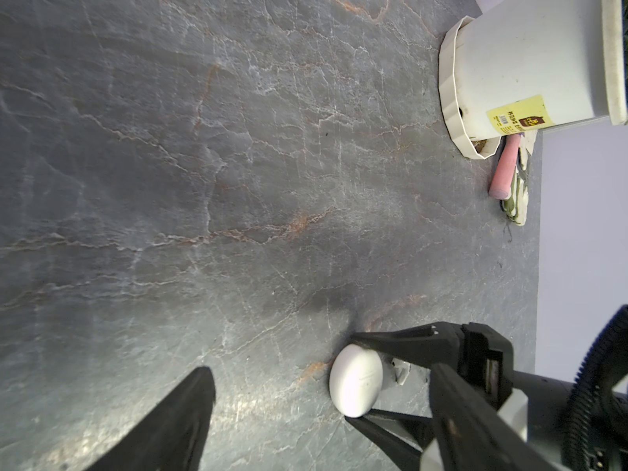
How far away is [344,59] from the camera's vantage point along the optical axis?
8.49 inches

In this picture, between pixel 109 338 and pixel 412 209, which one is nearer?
pixel 109 338

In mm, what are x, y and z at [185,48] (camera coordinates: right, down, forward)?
(-69, -95, 142)

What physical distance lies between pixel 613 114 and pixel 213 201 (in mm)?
359

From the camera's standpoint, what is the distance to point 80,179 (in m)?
0.115

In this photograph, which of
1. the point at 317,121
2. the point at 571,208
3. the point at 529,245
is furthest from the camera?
the point at 571,208

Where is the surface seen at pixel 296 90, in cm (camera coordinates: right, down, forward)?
(-1.2, -9.6, 18.7)

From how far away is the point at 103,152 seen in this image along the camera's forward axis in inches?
4.73

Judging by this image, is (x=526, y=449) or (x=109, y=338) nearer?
(x=526, y=449)

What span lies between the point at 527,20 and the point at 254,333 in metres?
0.343

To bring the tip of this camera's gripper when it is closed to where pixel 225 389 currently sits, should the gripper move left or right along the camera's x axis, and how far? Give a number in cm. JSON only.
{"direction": "left", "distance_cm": 5.2}

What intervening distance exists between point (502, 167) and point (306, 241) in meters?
0.381

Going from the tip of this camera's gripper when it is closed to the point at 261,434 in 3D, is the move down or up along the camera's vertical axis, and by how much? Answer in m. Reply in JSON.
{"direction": "down", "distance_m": 0.069}

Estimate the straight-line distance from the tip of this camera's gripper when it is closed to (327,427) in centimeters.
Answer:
14.0

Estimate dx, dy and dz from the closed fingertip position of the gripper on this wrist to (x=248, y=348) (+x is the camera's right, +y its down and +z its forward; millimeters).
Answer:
(-41, 16, 68)

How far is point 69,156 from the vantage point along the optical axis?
11.3cm

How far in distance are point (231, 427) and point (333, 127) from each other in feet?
0.666

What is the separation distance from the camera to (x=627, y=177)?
57.0 centimetres

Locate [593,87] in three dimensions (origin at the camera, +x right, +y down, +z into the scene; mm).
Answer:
(252, -125, 235)

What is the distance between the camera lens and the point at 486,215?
0.407 metres

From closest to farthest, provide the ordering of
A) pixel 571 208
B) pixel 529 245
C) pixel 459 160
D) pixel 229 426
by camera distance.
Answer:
pixel 229 426 < pixel 459 160 < pixel 529 245 < pixel 571 208

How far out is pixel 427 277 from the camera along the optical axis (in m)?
0.297

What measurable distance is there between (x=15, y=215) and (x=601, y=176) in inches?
36.36

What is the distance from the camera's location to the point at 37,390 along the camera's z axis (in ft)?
0.352

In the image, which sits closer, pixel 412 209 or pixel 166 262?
pixel 166 262

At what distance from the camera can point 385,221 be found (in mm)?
250

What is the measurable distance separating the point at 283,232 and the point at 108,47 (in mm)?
124
